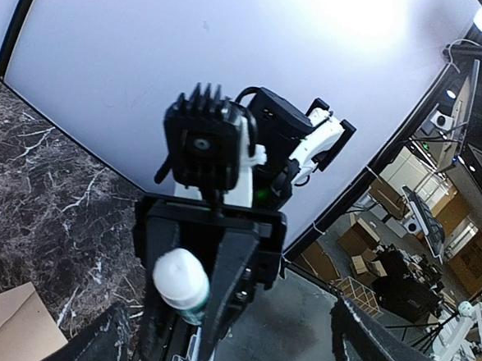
Would driving the gripper straight ahead miss the white cap at (180, 277) by a margin greater than 2 inches? No.
hey, in this photo is the white cap at (180, 277) on the left or right side of the envelope? Right.
down or up in the image to bring the gripper closer to the envelope? Down.
depth check: moving the envelope to the white cap at (180, 277), does it go closer to the camera or farther from it? Closer.
